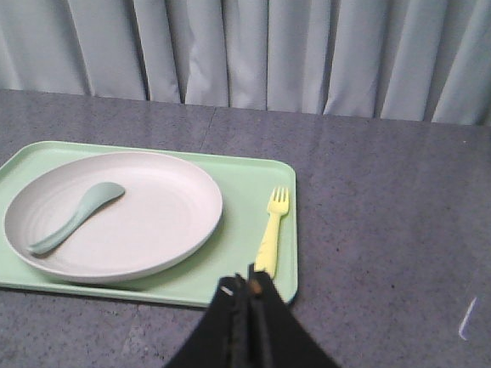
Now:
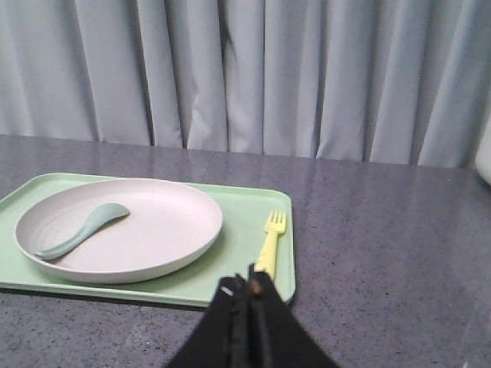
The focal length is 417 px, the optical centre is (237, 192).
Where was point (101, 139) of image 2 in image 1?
[93, 93]
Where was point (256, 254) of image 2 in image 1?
[258, 242]
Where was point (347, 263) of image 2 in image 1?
[353, 249]
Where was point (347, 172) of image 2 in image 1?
[355, 132]
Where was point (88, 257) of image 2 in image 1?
[83, 248]
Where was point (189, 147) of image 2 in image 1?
[188, 102]
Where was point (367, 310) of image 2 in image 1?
[371, 307]
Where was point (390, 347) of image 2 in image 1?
[393, 351]
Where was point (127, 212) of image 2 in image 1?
[123, 192]
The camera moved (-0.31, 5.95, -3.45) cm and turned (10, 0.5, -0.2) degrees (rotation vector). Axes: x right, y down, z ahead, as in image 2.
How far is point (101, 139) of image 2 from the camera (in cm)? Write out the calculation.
Match in image 1: (93, 93)
Lens distortion: small
Corrected for the turn = (93, 93) rotated by (-10, -0.5, 0.2) degrees = (93, 167)
Parallax in y = 167 - 139 = 28 px
Pixels from centre = 167 - 192 = -25 px
Depth = (focal length · move down - pixels from centre · move ahead) / parallax = (417 · 5.95 - (-25) · (-3.45)) / 28 = (2481.15 - 86.25) / 28 = 2394.9 / 28 = 85.5 cm
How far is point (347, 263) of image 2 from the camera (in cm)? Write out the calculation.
Match in image 1: (353, 249)
Lens distortion: small
Corrected for the turn = (353, 249) rotated by (-10, -0.5, 0.2) degrees = (353, 326)
Parallax in y = 326 - 263 = 63 px
Pixels from centre = 326 - 192 = 134 px
Depth = (focal length · move down - pixels from centre · move ahead) / parallax = (417 · 5.95 - 134 · (-3.45)) / 63 = (2481.15 - (-462.3)) / 63 = 2943.45 / 63 = 46.7 cm
